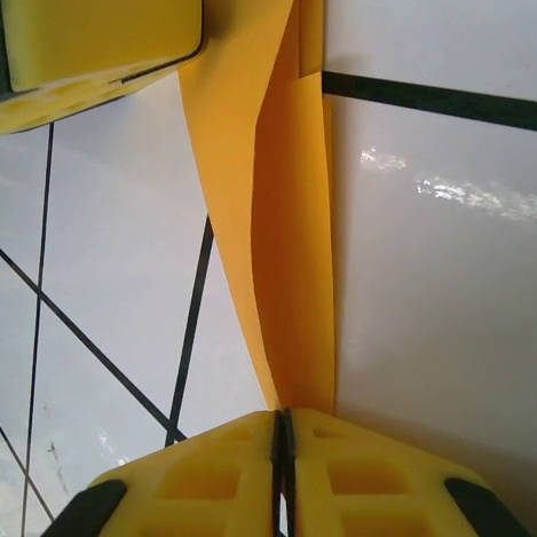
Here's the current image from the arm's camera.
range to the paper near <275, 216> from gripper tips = 2 in
